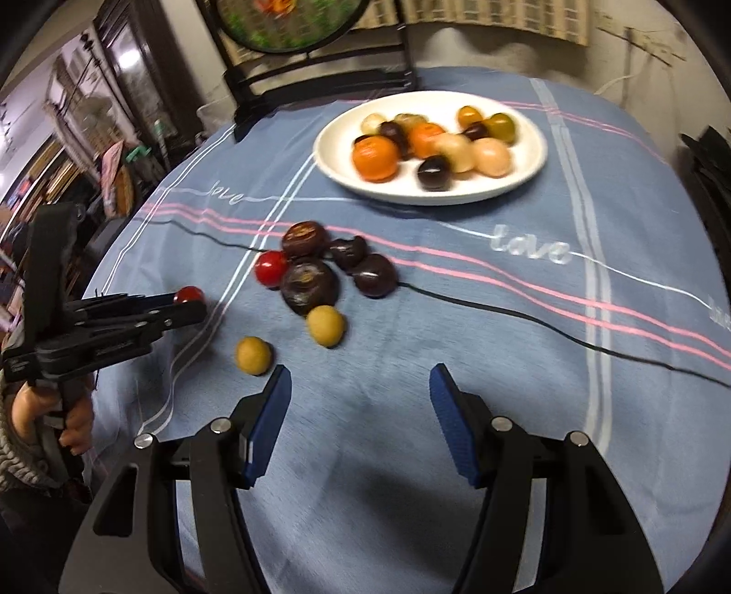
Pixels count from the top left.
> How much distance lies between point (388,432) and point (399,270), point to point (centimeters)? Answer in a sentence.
The actual distance between point (388,432) and point (399,270) is close to 11.7 centimeters.
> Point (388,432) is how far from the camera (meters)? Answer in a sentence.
The range from the camera to point (388,432) is 0.153 meters.
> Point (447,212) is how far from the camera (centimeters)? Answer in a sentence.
Point (447,212) sits 23.1 centimeters from the camera.
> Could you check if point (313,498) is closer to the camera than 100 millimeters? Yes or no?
No
